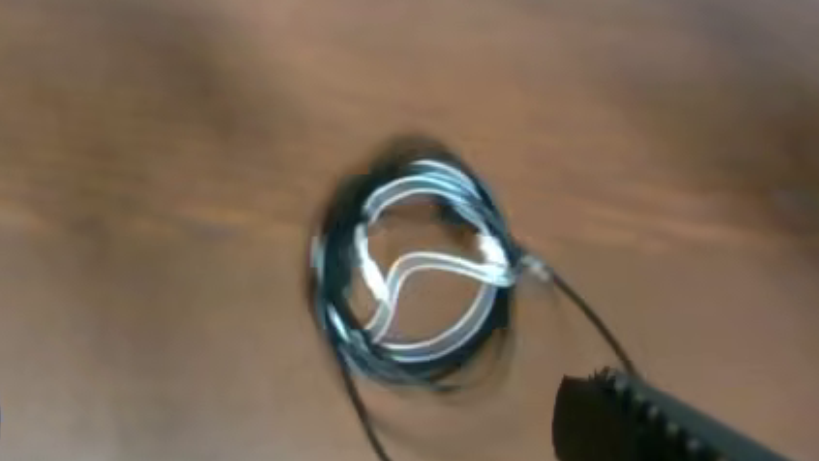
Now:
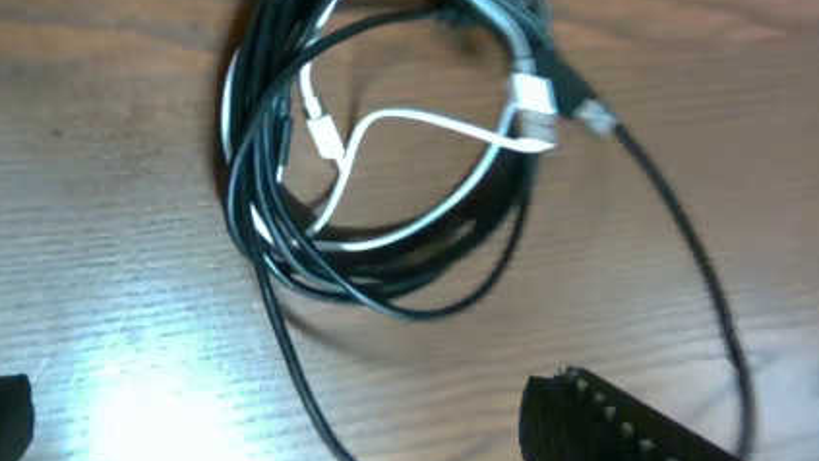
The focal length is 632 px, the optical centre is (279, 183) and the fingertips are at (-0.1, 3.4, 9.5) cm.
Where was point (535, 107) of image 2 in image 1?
[496, 260]
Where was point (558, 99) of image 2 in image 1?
[508, 253]
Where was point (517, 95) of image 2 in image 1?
[485, 254]
